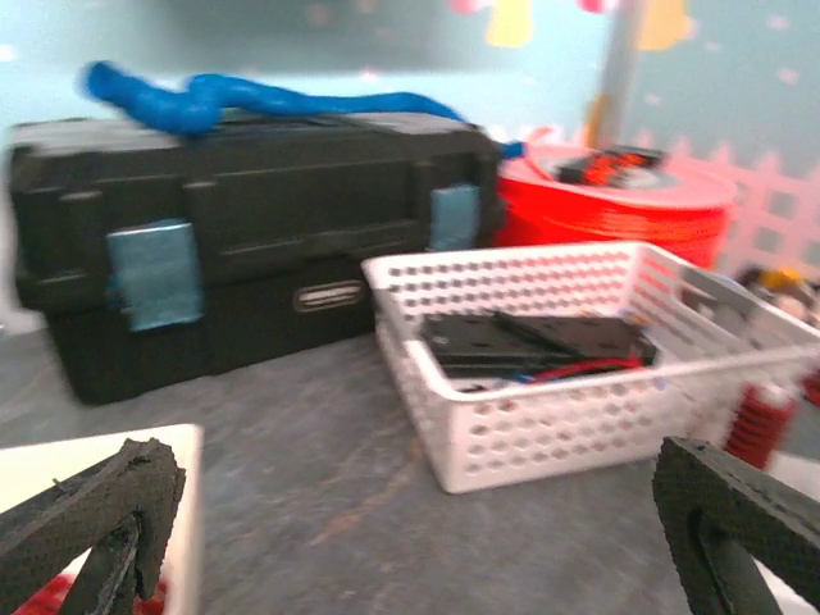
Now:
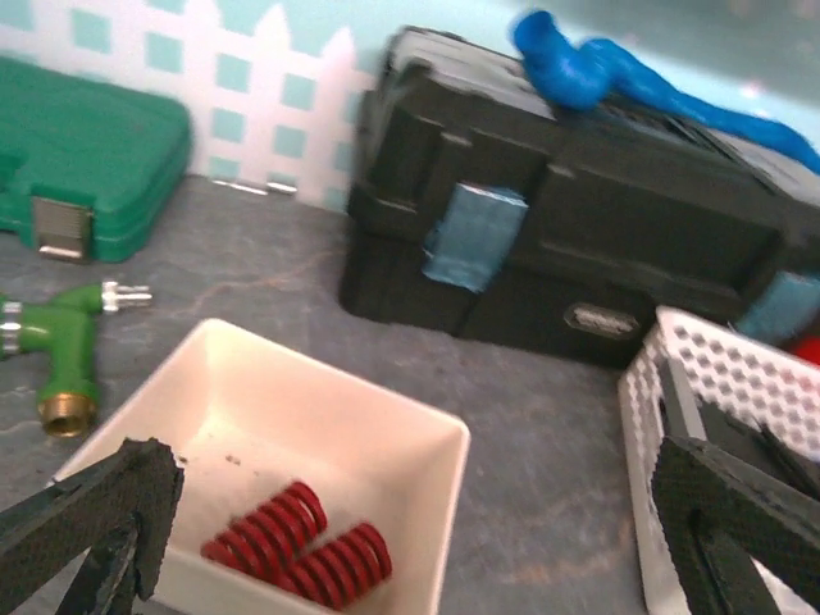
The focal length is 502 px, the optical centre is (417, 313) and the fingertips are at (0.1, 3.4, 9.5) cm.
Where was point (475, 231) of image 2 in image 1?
[153, 267]
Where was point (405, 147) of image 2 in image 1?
[37, 223]
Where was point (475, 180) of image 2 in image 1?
[125, 223]
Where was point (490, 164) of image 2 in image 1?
[130, 205]
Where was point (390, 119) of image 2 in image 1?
[14, 206]
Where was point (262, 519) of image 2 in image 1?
out of view
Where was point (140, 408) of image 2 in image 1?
out of view
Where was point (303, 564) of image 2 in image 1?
out of view
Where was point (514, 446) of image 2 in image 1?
[296, 433]
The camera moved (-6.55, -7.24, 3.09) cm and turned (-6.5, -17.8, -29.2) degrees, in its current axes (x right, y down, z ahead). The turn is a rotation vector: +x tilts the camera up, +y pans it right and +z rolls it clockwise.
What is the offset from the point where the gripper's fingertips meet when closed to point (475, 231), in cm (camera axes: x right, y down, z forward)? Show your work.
In image 1: (153, 267)
Lens distortion: small
Corrected for the turn = (153, 267) rotated by (6.5, 17.8, 29.2) degrees = (383, 139)
Parallax in x = 383 − 475 = -92 px
Pixels from centre = 383 − 417 = -34 px
Depth = (focal length × move right − pixels from centre × move ahead) ÷ parallax = (502 × (-6.55) − (-34) × 3.09) ÷ (-92) = (-3288.1 − (-105.06)) ÷ (-92) = -3183.04 ÷ (-92) = 34.6 cm
Right of the camera = (x − centre x) × depth ÷ focal length = (475 − 417) × 34.6 ÷ 502 = 4.0 cm
Down from the camera = (y − centre y) × depth ÷ focal length = (231 − 313) × 34.6 ÷ 502 = -5.7 cm
From the fingertips = (right, down, depth) − fingertips = (4.0, -5.7, 34.6) − (0.1, 3.4, 9.5) = (3.9, -9.1, 25.1) cm
Between the fingers? no
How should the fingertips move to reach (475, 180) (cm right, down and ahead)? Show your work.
In image 1: (125, 223)
Lens distortion: small
Corrected for the turn = (125, 223) rotated by (6.5, 17.8, 29.2) degrees = (380, 90)
Parallax in x = 380 − 475 = -95 px
Pixels from centre = 380 − 417 = -37 px
Depth = (focal length × move right − pixels from centre × move ahead) ÷ parallax = (502 × (-6.55) − (-37) × 3.09) ÷ (-95) = (-3288.1 − (-114.33)) ÷ (-95) = -3173.77 ÷ (-95) = 33.4 cm
Right of the camera = (x − centre x) × depth ÷ focal length = (475 − 417) × 33.4 ÷ 502 = 3.9 cm
Down from the camera = (y − centre y) × depth ÷ focal length = (180 − 313) × 33.4 ÷ 502 = -8.8 cm
From the fingertips = (right, down, depth) − fingertips = (3.9, -8.8, 33.4) − (0.1, 3.4, 9.5) = (3.8, -12.2, 23.9) cm
Between the fingers? no
